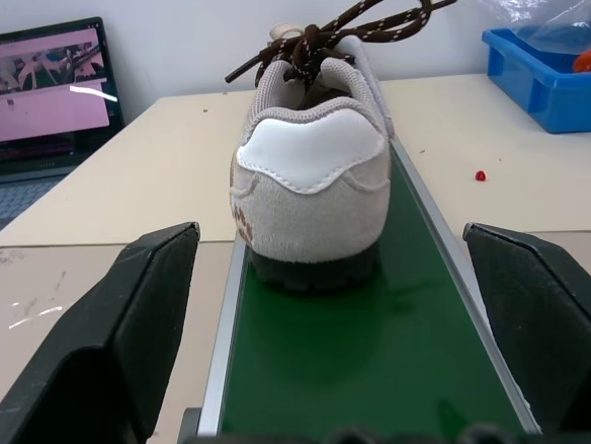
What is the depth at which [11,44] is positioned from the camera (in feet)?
2.06

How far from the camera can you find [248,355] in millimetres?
127

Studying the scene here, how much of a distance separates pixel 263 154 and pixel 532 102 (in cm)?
39.5

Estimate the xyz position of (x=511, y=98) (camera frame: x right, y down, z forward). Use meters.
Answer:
(0.260, -0.149, 0.471)

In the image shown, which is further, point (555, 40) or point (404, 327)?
point (555, 40)

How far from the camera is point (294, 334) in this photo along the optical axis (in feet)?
0.43

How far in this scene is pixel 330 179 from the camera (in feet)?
0.41

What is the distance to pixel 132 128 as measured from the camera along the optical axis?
545 millimetres

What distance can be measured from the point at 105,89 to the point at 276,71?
1.838ft

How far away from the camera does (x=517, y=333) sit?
7.9cm

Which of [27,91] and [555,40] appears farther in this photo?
[27,91]

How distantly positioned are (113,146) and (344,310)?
448mm

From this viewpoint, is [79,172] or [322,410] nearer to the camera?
[322,410]

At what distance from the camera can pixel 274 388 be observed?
0.12m

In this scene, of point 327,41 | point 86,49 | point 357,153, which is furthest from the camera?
point 86,49

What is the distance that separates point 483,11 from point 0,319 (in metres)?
0.62

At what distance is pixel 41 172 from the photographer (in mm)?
643

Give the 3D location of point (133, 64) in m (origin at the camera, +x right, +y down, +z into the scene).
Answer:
(-0.264, -0.257, 0.642)

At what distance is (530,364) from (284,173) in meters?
0.08

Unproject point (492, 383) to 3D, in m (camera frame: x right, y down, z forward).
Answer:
(0.054, 0.045, 0.108)

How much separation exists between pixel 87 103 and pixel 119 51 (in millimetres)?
100

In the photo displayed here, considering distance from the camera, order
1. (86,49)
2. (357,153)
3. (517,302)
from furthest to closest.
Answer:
(86,49)
(357,153)
(517,302)

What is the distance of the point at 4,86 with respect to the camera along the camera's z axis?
63.9 cm
